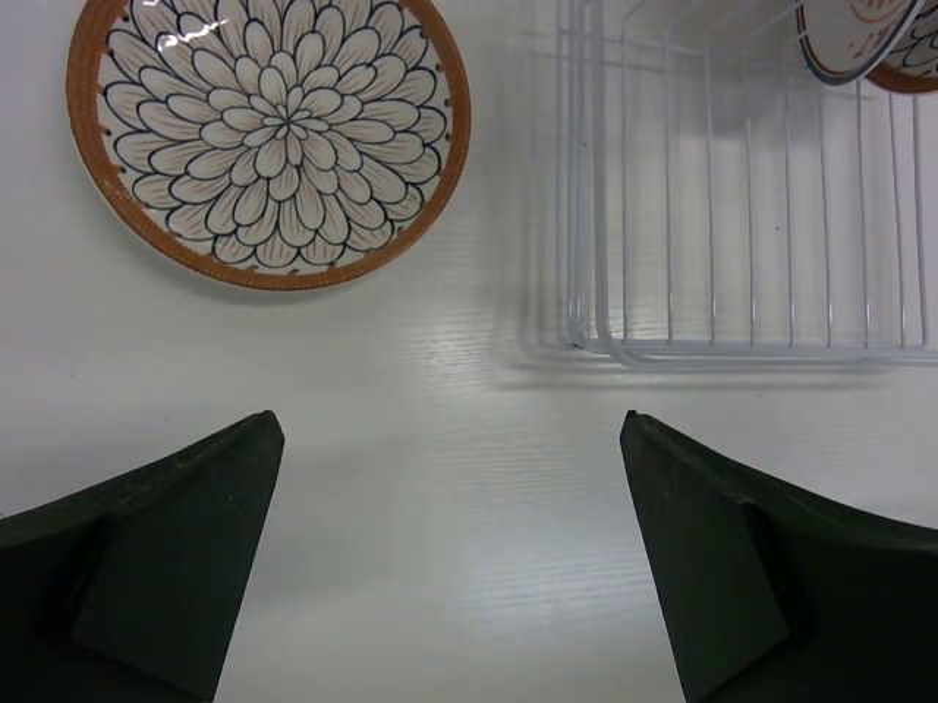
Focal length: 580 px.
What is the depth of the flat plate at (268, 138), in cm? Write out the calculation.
Real size ~ 19.7 cm
Opposite edges: (76, 145), (468, 145)
Size in the image = 468 - 76 = 392 px
Distance = focal length * real size / size in the image = 580 * 19.7 / 392 = 29.1 cm
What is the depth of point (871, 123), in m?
0.426
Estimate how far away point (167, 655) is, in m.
0.094
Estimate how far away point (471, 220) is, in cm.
35.4
